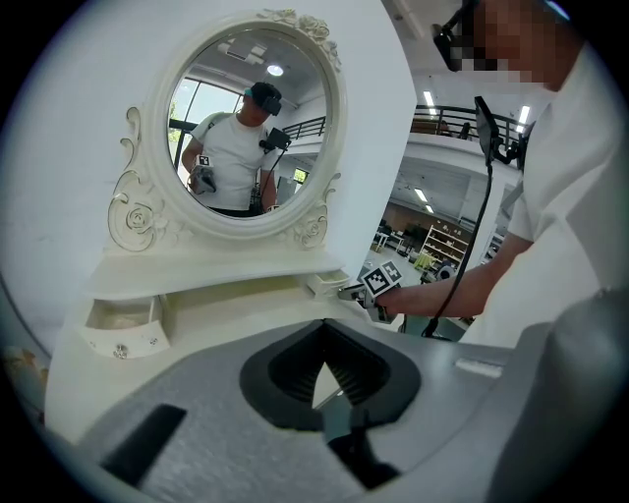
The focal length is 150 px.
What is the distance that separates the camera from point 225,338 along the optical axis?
25.5 cm

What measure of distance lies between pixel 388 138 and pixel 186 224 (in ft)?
3.171

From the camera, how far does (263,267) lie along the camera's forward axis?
0.400 m

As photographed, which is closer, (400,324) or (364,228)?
(400,324)

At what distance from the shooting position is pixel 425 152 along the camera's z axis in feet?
6.832

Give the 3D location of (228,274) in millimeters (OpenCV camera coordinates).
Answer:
(-208, 55, 316)

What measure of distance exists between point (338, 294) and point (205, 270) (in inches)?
15.48

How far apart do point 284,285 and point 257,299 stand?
0.117 meters

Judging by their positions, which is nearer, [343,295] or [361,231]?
[343,295]

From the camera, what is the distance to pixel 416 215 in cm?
449.1

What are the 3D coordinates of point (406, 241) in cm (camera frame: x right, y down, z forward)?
(312.3, -34.7, 473.3)

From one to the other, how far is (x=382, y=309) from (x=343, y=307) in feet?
0.495

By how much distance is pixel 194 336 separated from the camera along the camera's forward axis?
22.5 centimetres

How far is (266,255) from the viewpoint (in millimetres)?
467

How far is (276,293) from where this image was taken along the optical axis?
1.473 feet

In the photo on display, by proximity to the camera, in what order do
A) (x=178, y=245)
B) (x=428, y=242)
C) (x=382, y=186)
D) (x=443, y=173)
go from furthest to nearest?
(x=428, y=242) → (x=443, y=173) → (x=382, y=186) → (x=178, y=245)

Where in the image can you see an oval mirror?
[245,128]

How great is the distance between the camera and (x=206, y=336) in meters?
0.239
